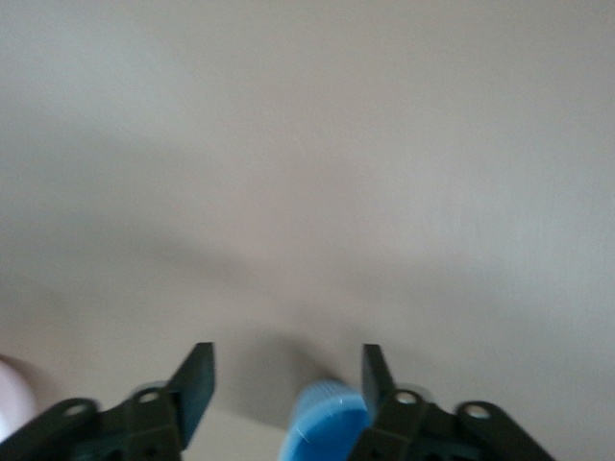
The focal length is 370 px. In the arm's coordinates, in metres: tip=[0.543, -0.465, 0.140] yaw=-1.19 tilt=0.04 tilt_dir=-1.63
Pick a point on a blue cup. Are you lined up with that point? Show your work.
Blue cup: pixel (330, 420)
Going straight down, the gripper lands at: (291, 296)
Offset right in the picture: about 0.026 m
Offset up in the picture: about -0.074 m
Picture right, in the arm's axes = (cos(yaw), sin(yaw)) = (cos(-1.19), sin(-1.19)) = (0.372, -0.928)
Picture up, in the arm's axes = (-sin(yaw), cos(yaw)) = (0.928, 0.372)
Move = offset right * picture right + offset up * picture up = 0.026 * (0.372, -0.928) + (-0.074) * (0.928, 0.372) = (-0.059, -0.052) m
Goal = tip + move = (0.543, -0.465) + (-0.059, -0.052) = (0.484, -0.517) m
Length of the move = sqrt((-0.059)^2 + (-0.052)^2) = 0.079 m
Lined up (within 0.02 m)? 0.079 >= 0.02, so no
